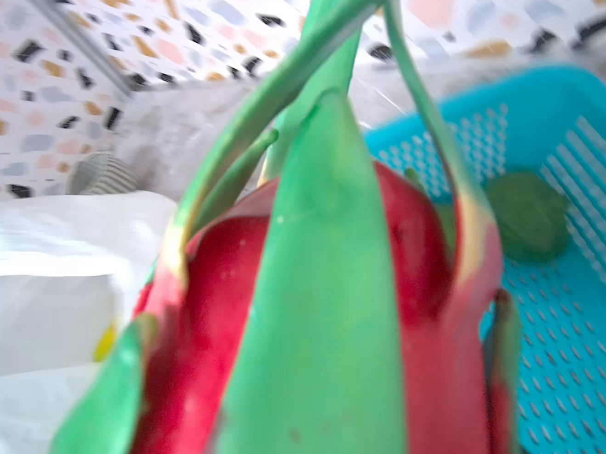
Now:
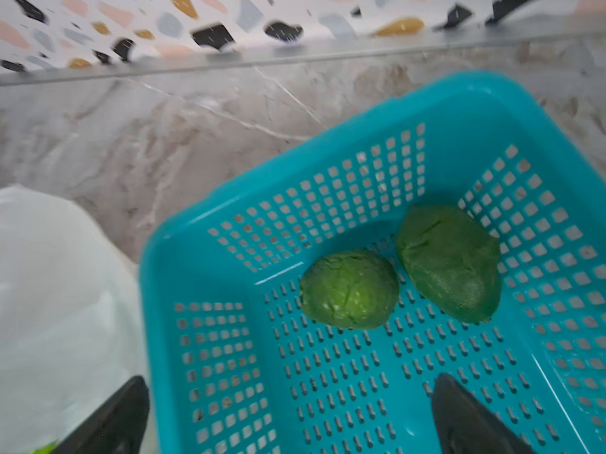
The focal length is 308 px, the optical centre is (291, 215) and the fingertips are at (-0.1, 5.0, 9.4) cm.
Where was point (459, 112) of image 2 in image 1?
[537, 95]
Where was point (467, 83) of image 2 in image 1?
[545, 72]
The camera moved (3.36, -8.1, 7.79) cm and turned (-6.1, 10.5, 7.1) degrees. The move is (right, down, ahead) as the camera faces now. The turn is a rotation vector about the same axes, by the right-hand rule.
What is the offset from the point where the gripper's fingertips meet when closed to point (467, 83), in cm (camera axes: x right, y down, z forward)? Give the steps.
In image 1: (545, 72)
Lens distortion: small, but non-square pixels can throw off triangulation
Depth ≈ 18.4 cm
Right of the camera ≈ 10.6 cm
Down from the camera ≈ -7.4 cm
Offset = (right, down, depth) - fingertips = (10.6, -7.4, 18.4) - (-0.1, 5.0, 9.4) = (10.7, -12.4, 9.0) cm
Would closing now pinch that exact spot? no
